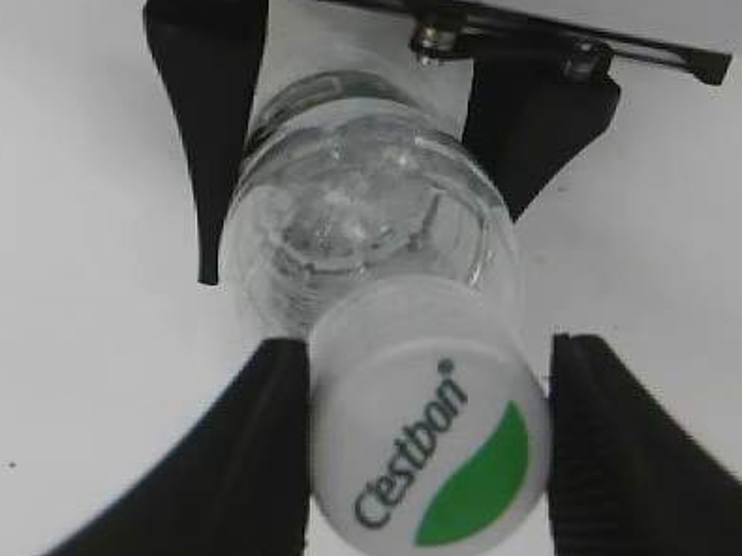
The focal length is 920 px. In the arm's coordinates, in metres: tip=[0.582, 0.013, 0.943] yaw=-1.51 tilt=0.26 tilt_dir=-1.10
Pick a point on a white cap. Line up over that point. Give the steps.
White cap: pixel (429, 438)
Going straight down, the gripper lands at: (433, 409)
Error right in the image: about -0.003 m
Error up in the image: about 0.002 m
Image right, in the arm's axes = (cos(yaw), sin(yaw)) = (cos(-1.51), sin(-1.51)) = (0.061, -0.998)
Image up, in the arm's axes = (-sin(yaw), cos(yaw)) = (0.998, 0.061)
Move = error right * image right + error up * image up = -0.003 * (0.061, -0.998) + 0.002 * (0.998, 0.061) = (0.002, 0.003) m
Target = tip + move = (0.582, 0.013) + (0.002, 0.003) = (0.584, 0.016) m
Distance to move = sqrt(0.002^2 + 0.003^2) = 0.004 m
Already lined up (within 0.02 m)? 0.004 < 0.02, so yes
